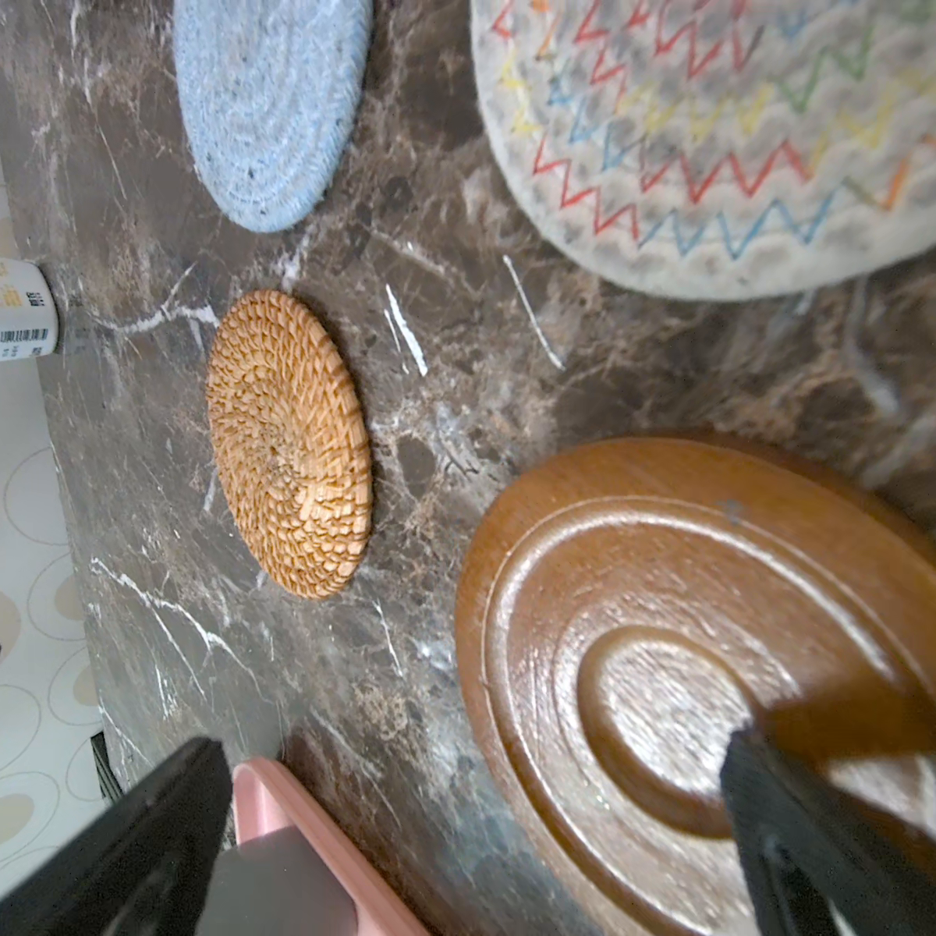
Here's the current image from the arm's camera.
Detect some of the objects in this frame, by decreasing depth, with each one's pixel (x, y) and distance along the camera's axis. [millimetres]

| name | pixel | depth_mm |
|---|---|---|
| pink tray | [267, 799] | 263 |
| woven rattan coaster | [289, 436] | 183 |
| light blue woven coaster | [270, 90] | 153 |

